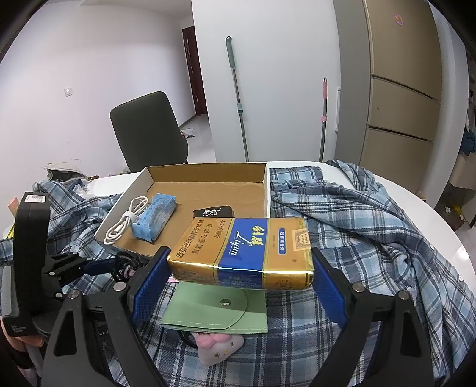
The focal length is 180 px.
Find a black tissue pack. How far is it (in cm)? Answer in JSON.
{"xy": [213, 212], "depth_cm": 22.1}
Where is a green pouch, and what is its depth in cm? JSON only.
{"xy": [217, 307], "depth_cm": 14.8}
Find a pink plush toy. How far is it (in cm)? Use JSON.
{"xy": [220, 345], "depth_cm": 11.8}
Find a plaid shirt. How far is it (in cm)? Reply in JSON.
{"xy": [357, 238], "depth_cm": 21.1}
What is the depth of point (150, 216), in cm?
24.3
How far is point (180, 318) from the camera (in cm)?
13.1
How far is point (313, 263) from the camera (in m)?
0.095
